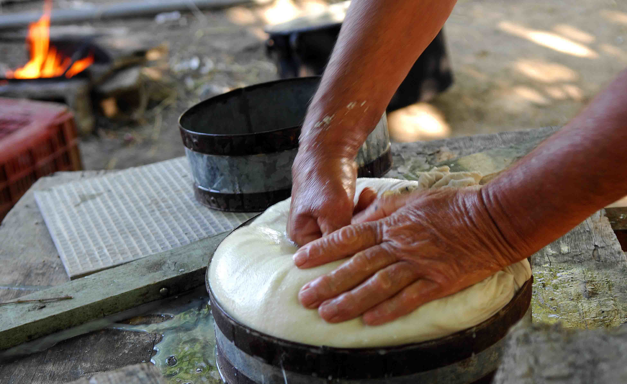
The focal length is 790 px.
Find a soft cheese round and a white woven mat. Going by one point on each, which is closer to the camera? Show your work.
Soft cheese round: at (278, 284), depth ≈ 68.7 cm
White woven mat: at (128, 216), depth ≈ 103.2 cm
Depths: 68.7 < 103.2
Closer to the camera: soft cheese round
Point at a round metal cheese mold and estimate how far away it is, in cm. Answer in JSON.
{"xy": [259, 144], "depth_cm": 92.6}
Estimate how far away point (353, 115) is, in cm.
78.3
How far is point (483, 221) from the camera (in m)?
0.660
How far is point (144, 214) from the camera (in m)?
1.033
